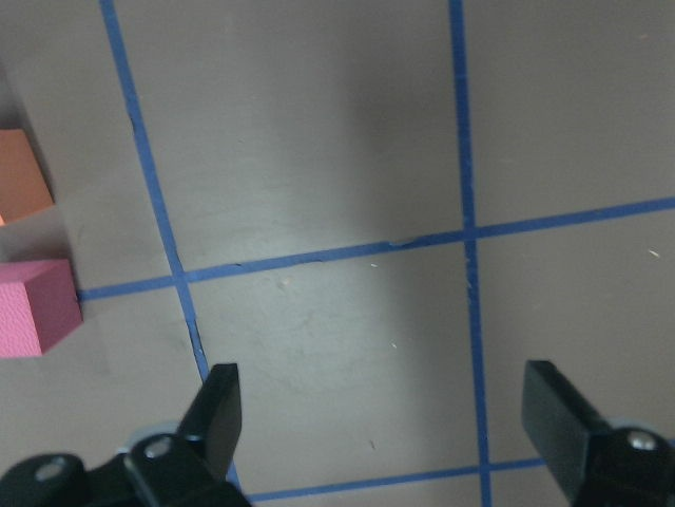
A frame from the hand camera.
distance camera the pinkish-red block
36.3 cm
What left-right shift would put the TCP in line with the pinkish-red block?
24.3 cm left
